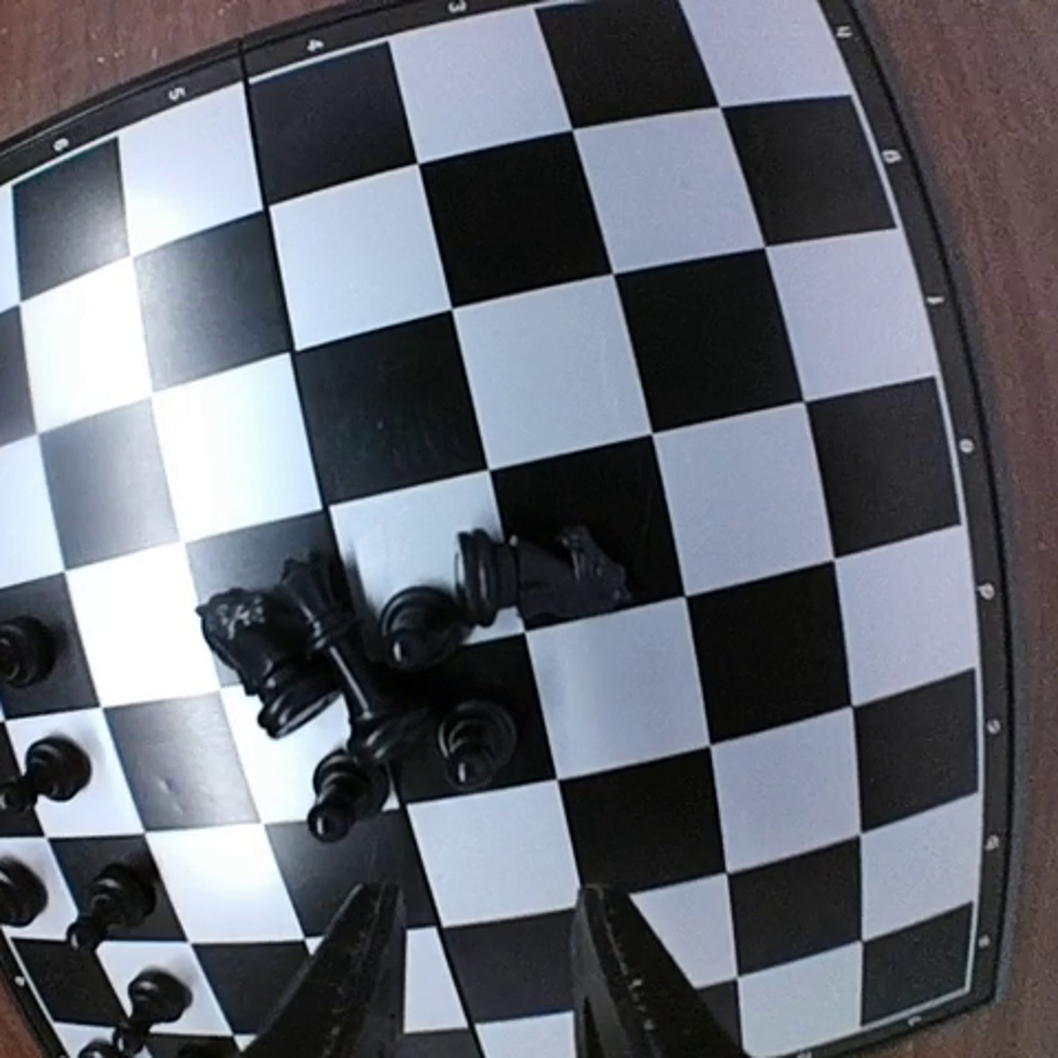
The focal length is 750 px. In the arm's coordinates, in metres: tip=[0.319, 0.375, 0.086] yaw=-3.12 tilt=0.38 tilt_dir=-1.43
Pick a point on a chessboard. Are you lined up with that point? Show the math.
Chessboard: at (384, 281)
Spot straight below the gripper: (500, 785)
Offset right in the image ≈ -0.021 m
Offset up in the image ≈ 0.099 m
Image right, in the arm's axes = (cos(yaw), sin(yaw)) = (cos(-3.12), sin(-3.12)) = (-1.000, -0.022)
Image up, in the arm's axes = (-sin(yaw), cos(yaw)) = (0.022, -1.000)
Move = offset right · image right + offset up · image up = -0.021 · (-1.000, -0.022) + 0.099 · (0.022, -1.000) = (0.023, -0.099) m
Goal = tip + move = (0.319, 0.375) + (0.023, -0.099) = (0.342, 0.276) m
Length of the move = √(0.023² + (-0.099)²) = 0.102 m
Lined up (within 0.02 m)? 0.102 ≥ 0.02, so no
